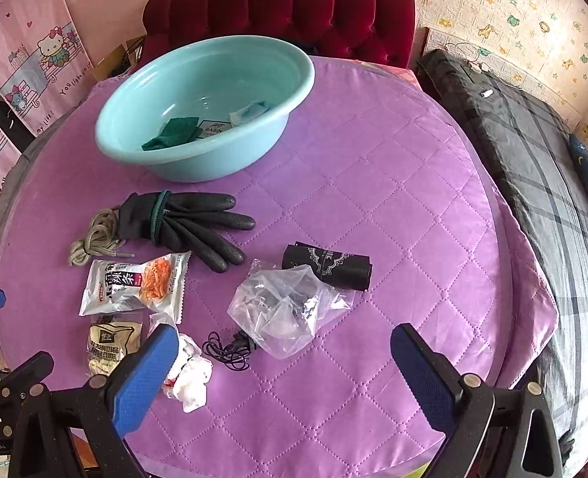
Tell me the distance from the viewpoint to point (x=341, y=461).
16.6 centimetres
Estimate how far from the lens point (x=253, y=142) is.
24.6 centimetres
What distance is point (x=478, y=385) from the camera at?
5.9 centimetres
